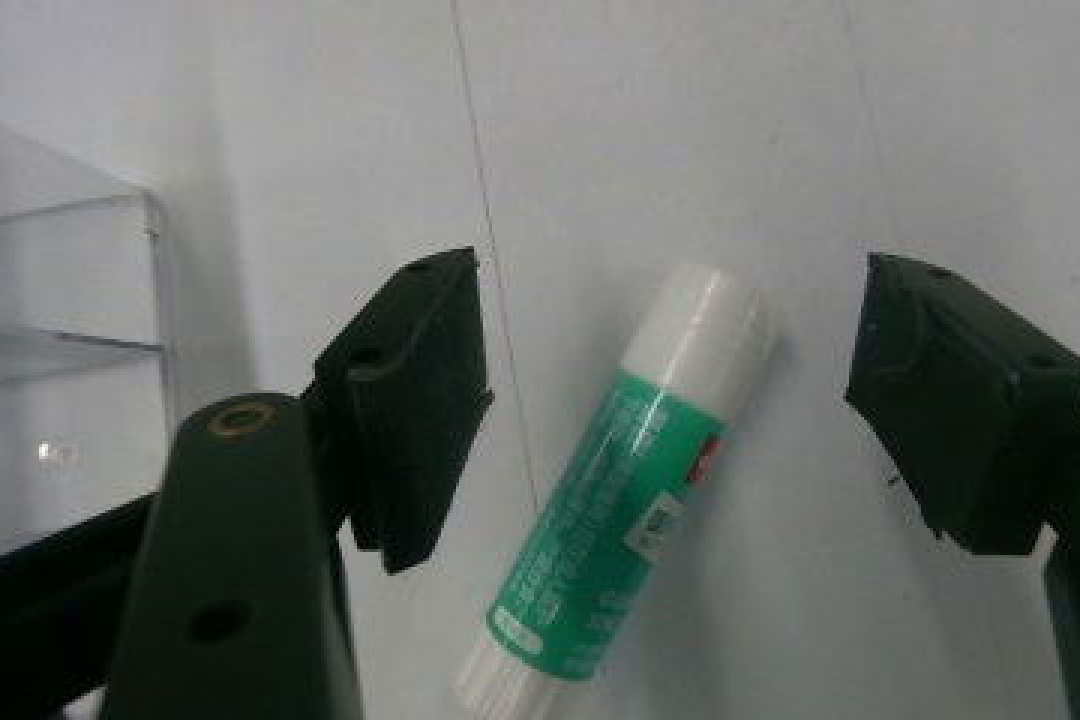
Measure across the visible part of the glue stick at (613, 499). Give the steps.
Physical size ≈ 2.2 cm
Endpoints: (566, 474), (669, 530)
Size in the image = √((669 − 566)² + (530 − 474)²) = 117 px
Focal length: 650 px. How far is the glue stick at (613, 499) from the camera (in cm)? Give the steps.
Distance = focal length × physical size ÷ size in the image = 650 × 2.2 ÷ 117 = 12.2 cm
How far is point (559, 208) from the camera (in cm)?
15.3
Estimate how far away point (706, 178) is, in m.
0.151
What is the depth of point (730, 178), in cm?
15.0
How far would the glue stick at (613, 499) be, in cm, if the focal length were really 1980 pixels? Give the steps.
Distance = focal length × physical size ÷ size in the image = 1980 × 2.2 ÷ 117 = 37.2 cm
